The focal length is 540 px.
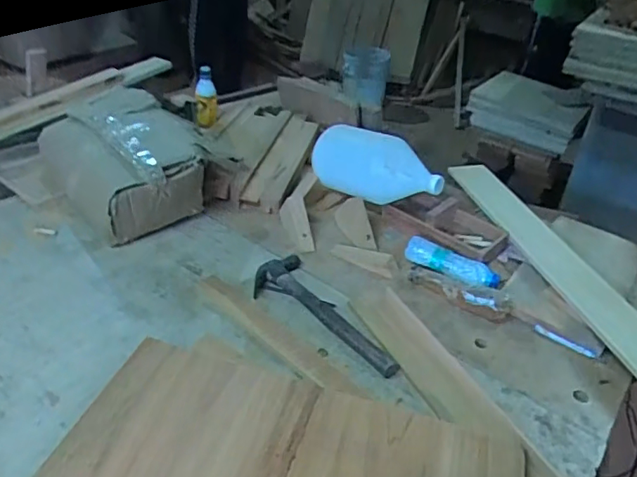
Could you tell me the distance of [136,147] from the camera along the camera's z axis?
1.12 m

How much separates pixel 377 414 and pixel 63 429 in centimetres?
44.3

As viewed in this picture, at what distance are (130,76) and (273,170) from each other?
68.6 centimetres

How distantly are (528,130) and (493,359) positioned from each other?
157.5 centimetres

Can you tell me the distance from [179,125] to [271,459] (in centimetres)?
80.7

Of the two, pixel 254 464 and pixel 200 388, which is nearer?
pixel 254 464

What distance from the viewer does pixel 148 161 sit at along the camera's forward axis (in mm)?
1139

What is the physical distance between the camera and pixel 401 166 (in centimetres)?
111.8

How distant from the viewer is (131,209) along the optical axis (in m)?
1.07

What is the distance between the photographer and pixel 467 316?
98.9 cm

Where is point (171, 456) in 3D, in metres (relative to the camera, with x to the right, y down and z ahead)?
(-0.189, 0.282, 0.693)

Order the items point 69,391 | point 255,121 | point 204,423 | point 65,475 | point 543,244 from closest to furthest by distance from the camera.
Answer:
1. point 65,475
2. point 204,423
3. point 69,391
4. point 543,244
5. point 255,121

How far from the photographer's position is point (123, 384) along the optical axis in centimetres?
76.5

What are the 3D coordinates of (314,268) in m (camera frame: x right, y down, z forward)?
(-0.008, 0.059, 1.077)

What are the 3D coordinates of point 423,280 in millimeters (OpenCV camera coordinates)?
(209, 84, 1071)

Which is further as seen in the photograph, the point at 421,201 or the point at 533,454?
the point at 421,201

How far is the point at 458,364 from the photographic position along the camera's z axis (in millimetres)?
897

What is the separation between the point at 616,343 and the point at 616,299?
108mm

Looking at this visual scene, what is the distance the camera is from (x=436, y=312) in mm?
984

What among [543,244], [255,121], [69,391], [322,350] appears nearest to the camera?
[69,391]

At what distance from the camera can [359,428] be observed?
72.0 cm

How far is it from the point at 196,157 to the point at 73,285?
0.34m

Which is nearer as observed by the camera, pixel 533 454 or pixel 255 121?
pixel 533 454
